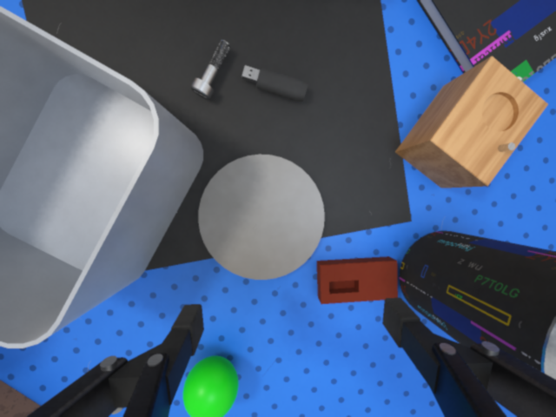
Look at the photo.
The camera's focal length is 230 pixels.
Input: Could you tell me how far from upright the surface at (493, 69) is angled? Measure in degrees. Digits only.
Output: 90
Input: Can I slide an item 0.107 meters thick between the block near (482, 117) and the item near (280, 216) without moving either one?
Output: no
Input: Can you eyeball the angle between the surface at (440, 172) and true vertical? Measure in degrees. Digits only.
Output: 0
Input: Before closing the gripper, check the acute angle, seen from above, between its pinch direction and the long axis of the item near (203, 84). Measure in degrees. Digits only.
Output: 61
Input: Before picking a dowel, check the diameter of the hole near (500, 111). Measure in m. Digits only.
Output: 0.025
